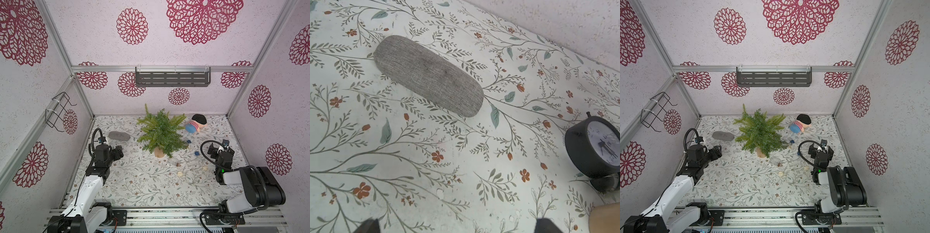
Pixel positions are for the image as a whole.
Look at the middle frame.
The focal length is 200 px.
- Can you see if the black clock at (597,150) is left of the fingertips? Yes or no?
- no
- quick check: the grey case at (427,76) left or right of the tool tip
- My answer: left.
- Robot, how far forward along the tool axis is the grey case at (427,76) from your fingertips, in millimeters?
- It's 195 millimeters.
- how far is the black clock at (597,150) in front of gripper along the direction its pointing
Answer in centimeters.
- That'd be 17.9 centimeters.
